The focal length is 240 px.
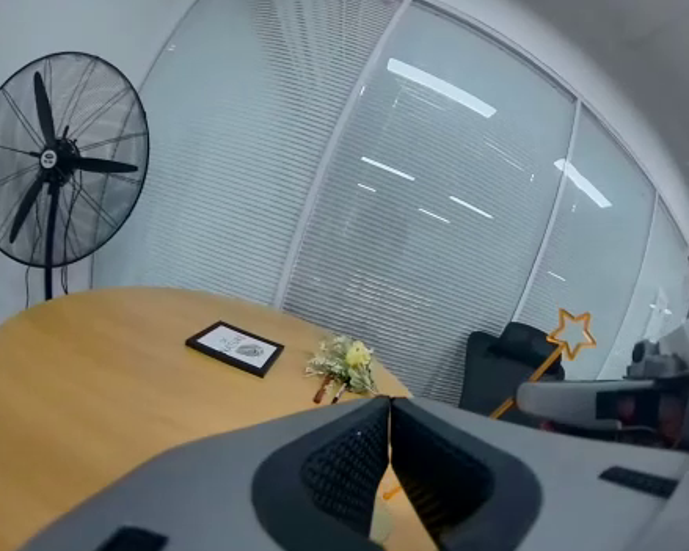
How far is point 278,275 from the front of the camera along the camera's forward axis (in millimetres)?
991

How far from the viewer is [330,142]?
89.9 cm

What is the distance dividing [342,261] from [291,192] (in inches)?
13.82

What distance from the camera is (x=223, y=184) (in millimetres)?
931

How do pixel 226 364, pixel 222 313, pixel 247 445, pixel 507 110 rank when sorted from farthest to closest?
1. pixel 507 110
2. pixel 222 313
3. pixel 226 364
4. pixel 247 445

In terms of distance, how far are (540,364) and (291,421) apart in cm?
116.1

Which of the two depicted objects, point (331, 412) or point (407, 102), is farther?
point (407, 102)

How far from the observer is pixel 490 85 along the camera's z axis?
830 millimetres

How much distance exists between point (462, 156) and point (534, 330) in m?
0.851

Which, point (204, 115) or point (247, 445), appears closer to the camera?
point (247, 445)

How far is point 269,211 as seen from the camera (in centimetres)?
95.0

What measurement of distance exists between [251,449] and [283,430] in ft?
0.049

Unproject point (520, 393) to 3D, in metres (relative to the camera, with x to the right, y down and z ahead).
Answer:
(0.130, 0.090, 0.136)

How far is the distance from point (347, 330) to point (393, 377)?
0.386 metres

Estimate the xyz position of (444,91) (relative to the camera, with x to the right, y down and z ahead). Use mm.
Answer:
(418, -838, 852)

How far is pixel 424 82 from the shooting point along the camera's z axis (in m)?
0.850

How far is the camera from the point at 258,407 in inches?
16.15

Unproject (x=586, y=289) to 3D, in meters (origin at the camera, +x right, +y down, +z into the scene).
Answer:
(1.390, 0.073, 0.951)

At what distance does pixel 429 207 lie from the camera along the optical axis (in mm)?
937

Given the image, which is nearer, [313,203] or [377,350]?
[313,203]

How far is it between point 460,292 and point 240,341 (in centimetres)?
89.1

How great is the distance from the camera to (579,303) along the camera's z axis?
964 millimetres

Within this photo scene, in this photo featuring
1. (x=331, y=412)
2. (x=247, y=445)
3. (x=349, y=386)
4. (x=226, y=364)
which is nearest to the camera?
(x=247, y=445)
